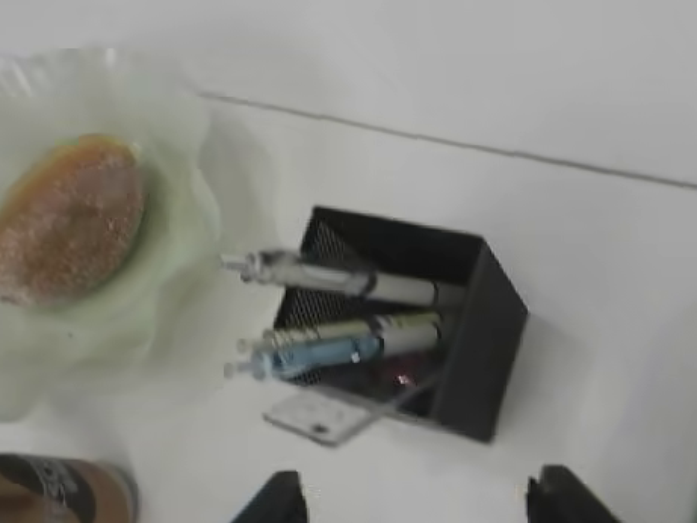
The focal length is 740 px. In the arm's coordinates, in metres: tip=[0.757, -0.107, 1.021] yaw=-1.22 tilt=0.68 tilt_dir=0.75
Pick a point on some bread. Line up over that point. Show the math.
Bread: at (62, 230)
Going straight down, the gripper lands at: (557, 480)
Gap right in the image ≈ -0.250 m
Gap up in the image ≈ 0.132 m
Image right, in the arm's axes = (cos(yaw), sin(yaw)) = (cos(-1.22), sin(-1.22)) = (0.344, -0.939)
Image up, in the arm's axes = (-sin(yaw), cos(yaw)) = (0.939, 0.344)
Move = gap right * image right + gap up * image up = -0.250 * (0.344, -0.939) + 0.132 * (0.939, 0.344) = (0.038, 0.280) m
New position = tip + move = (0.757, -0.107) + (0.038, 0.280) = (0.795, 0.173) m
Length of the move = sqrt(0.038^2 + 0.280^2) = 0.283 m
Lined up before moving (within 0.02 m)? 0.283 >= 0.02, so no
